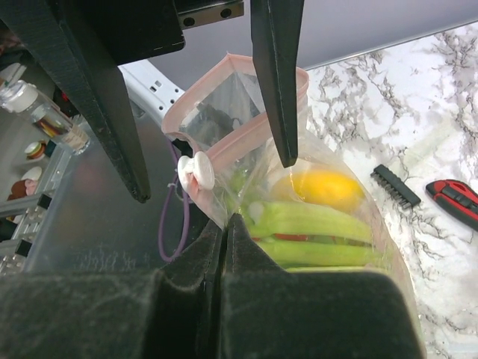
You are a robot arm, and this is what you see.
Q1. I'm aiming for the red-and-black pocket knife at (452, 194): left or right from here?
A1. right

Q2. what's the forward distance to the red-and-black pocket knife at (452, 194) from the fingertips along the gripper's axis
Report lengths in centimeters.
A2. 14.0 cm

